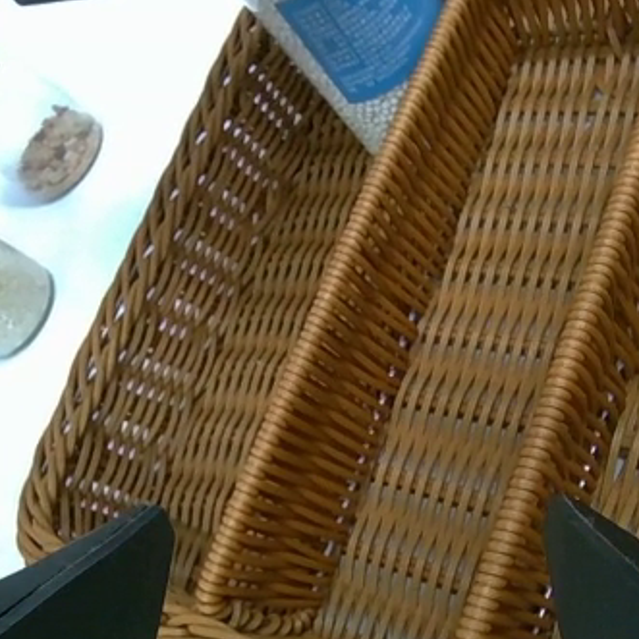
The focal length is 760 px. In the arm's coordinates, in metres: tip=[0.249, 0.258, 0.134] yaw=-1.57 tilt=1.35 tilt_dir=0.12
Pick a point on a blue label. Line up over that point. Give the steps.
Blue label: pixel (340, 18)
Spot straight below the gripper: (459, 574)
Error right in the image ≈ -0.018 m
Error up in the image ≈ 0.181 m
Image right, in the arm's axes = (cos(yaw), sin(yaw)) = (cos(-1.57), sin(-1.57)) = (0.001, -1.000)
Image up, in the arm's axes = (-sin(yaw), cos(yaw)) = (1.000, 0.001)
Move = error right × image right + error up × image up = -0.018 × (0.001, -1.000) + 0.181 × (1.000, 0.001) = (0.181, 0.018) m
Goal = tip + move = (0.249, 0.258) + (0.181, 0.018) = (0.430, 0.276) m
Distance to move = √(0.181² + 0.018²) = 0.182 m
Lined up before moving (within 0.02 m)? 0.182 ≥ 0.02, so no
